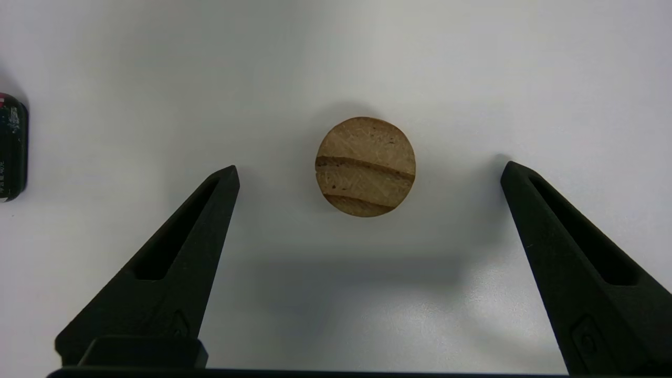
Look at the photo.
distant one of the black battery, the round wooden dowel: the black battery
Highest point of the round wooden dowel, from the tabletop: 2 cm
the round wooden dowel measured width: 3 cm
